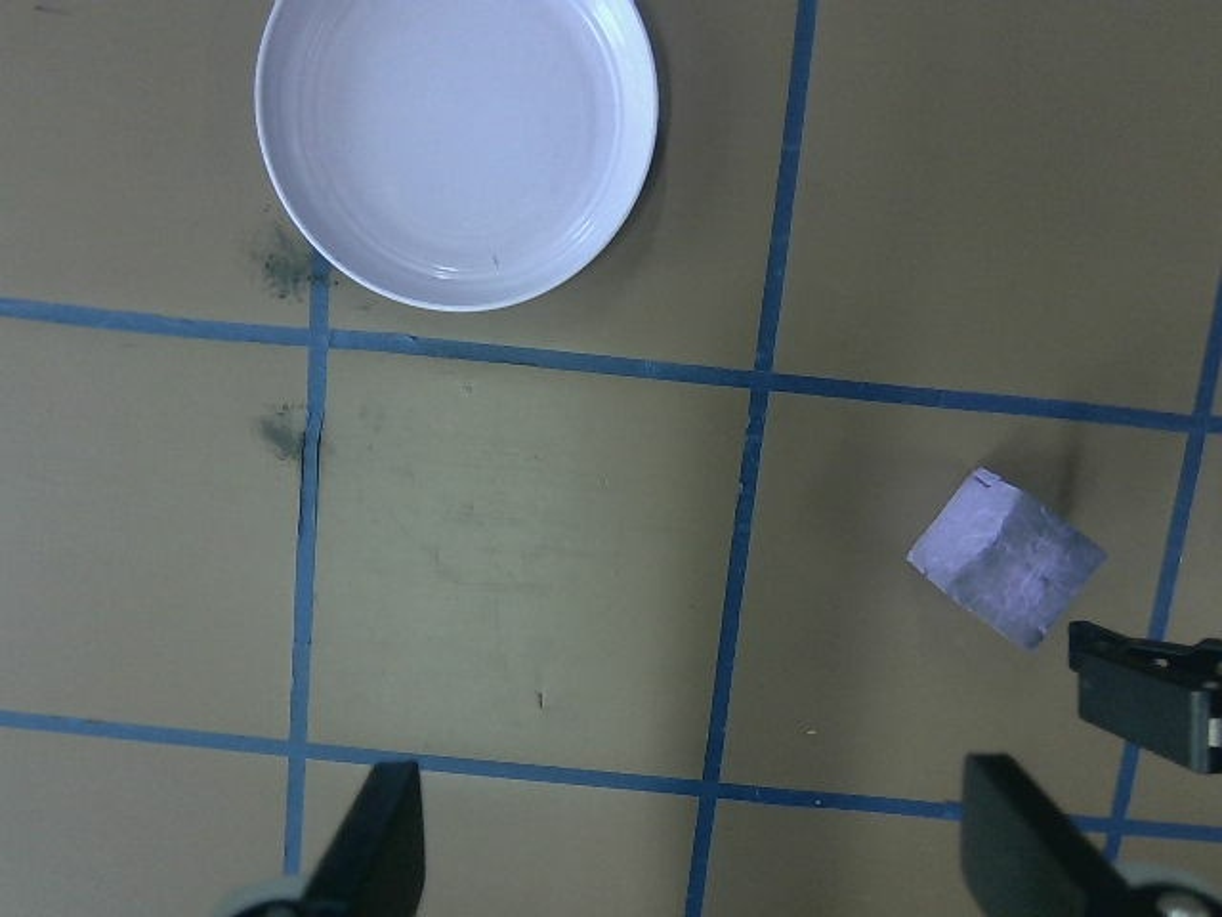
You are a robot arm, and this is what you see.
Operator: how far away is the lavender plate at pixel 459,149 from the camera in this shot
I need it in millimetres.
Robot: 458
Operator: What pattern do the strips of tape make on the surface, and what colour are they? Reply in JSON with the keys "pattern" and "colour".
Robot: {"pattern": "grid", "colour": "blue"}
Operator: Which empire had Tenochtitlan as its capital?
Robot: Tenochtitlan was the capital of the Aztec Empire.
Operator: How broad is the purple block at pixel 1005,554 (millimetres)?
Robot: 78
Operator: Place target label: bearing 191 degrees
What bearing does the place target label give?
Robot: 191 degrees
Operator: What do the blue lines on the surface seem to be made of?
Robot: Adhesive tape
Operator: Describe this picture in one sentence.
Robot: A pale round dish and a small purplish four-sided object sit on a tan surface marked with blue lines, with dark gripper parts showing at the edges.
